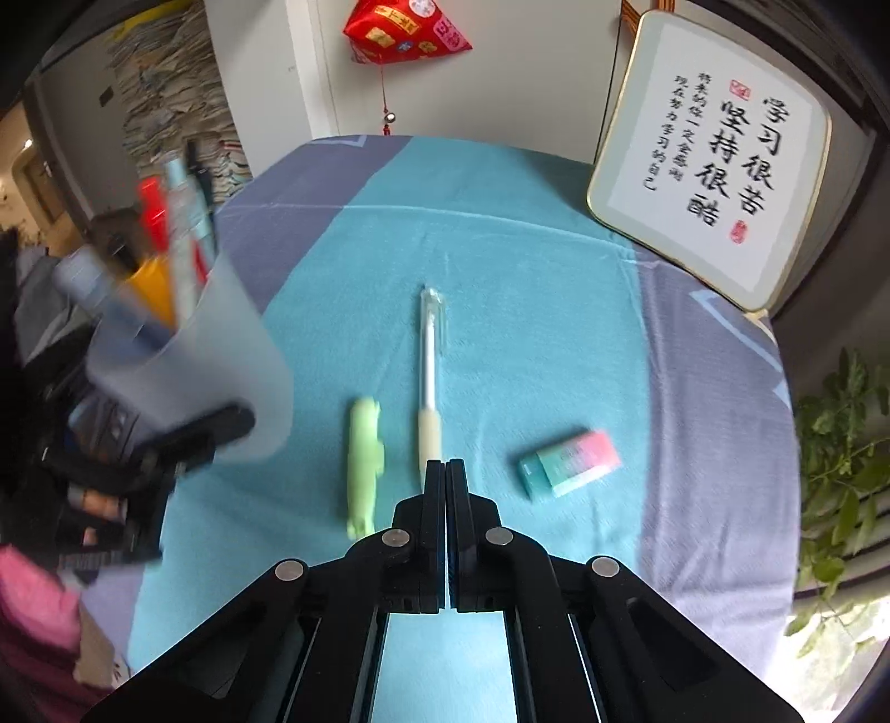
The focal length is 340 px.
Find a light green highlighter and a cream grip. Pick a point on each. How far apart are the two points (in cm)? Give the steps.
Light green highlighter: pixel (365, 456), depth ≈ 15.2 cm
Cream grip: pixel (429, 436), depth ≈ 16.3 cm
Offset in the image plane ≈ 3.0 cm
Depth offset = 16.3 − 15.2 = 1.1 cm
Total distance = √(offset in the image plane² + depth offset²) = √(3.0² + 1.1²) = 3.2 cm
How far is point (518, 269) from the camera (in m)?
0.224
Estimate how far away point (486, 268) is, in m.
0.225
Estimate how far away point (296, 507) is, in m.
0.147
